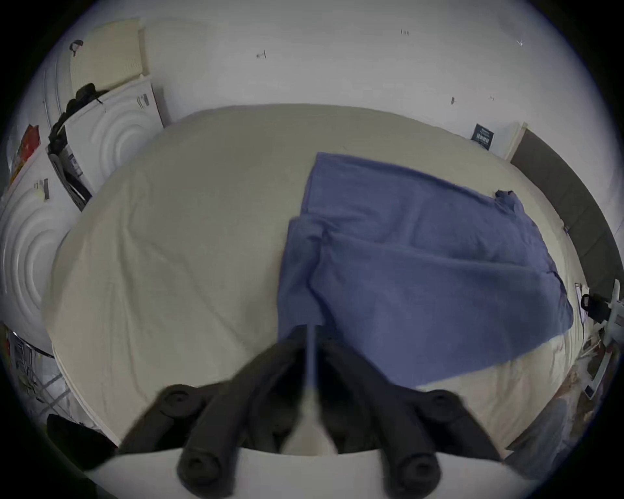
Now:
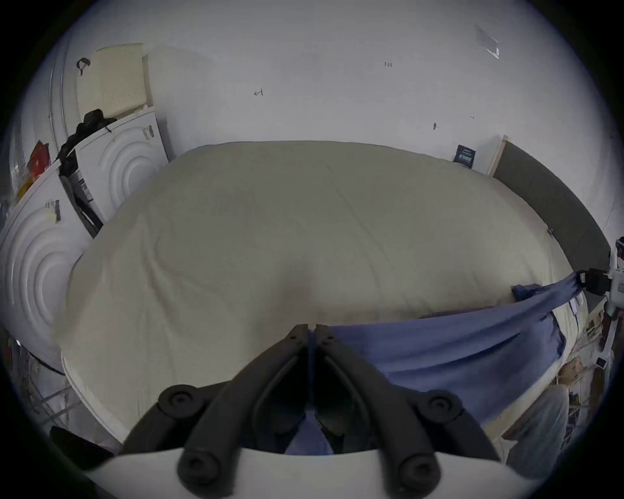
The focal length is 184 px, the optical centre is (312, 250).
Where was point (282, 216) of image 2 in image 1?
[272, 174]
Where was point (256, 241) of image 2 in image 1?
[237, 203]
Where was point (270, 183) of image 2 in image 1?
[264, 140]
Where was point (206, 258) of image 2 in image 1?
[178, 223]
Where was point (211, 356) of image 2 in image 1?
[170, 346]
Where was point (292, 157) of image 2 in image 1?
[294, 117]
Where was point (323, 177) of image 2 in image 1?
[327, 136]
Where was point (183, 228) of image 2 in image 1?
[161, 191]
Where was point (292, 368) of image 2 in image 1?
on the gripper
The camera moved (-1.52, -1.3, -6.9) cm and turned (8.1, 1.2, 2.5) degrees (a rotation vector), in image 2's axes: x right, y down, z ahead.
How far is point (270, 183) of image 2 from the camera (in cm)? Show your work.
In image 1: (264, 140)
Lens distortion: too large to triangulate
Depth by eye ≈ 46.2 cm
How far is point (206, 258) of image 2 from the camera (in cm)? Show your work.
In image 1: (178, 223)
Lens distortion: too large to triangulate
Depth by eye ≈ 28.7 cm
